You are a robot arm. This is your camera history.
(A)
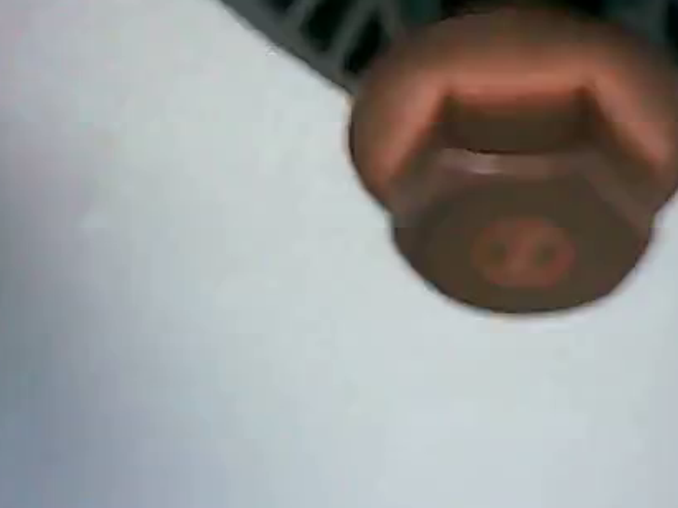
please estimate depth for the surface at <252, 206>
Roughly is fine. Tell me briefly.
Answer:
Maybe 0.29 metres.
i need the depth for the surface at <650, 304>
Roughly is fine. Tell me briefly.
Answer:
Roughly 0.29 metres from the viewpoint.
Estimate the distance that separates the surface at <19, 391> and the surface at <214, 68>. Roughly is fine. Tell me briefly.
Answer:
They're about 0.15 metres apart.
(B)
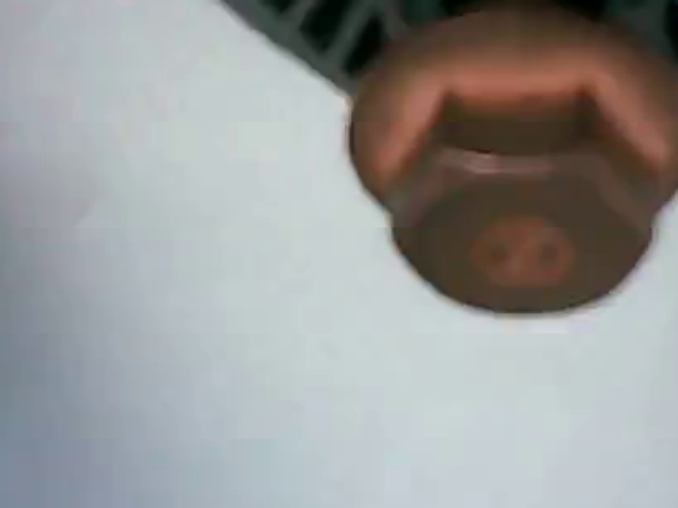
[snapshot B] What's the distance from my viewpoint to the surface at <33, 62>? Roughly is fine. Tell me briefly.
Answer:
It's roughly 0.29 metres from the lens.
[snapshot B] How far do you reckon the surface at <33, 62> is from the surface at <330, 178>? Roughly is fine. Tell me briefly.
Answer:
Approximately 0.12 metres.
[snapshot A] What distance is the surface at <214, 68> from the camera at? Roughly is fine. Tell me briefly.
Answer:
Looks like 0.29 metres.
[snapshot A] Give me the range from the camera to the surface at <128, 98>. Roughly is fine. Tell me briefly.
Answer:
Around 0.29 metres.
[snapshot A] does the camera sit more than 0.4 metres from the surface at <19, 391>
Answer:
no
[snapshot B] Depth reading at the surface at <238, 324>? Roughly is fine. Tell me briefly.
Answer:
About 0.29 metres.
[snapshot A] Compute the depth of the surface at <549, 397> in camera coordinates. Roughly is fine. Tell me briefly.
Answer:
I'd say 0.29 metres.
